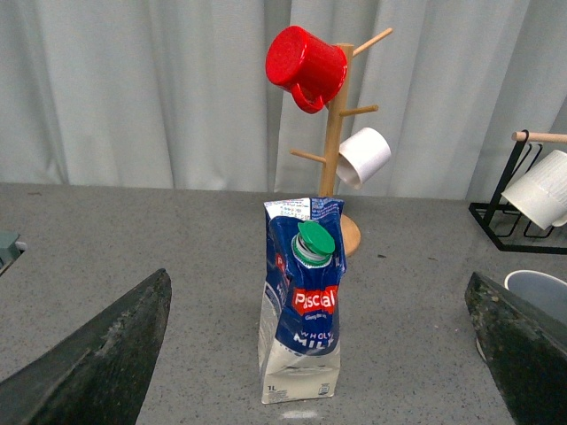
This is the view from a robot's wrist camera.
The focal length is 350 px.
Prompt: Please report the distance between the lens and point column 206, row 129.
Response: roughly 62.9 cm

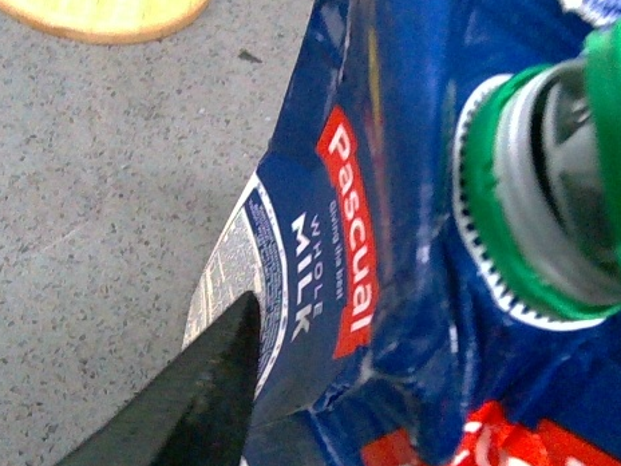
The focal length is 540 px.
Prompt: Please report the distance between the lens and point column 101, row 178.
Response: roughly 24.7 cm

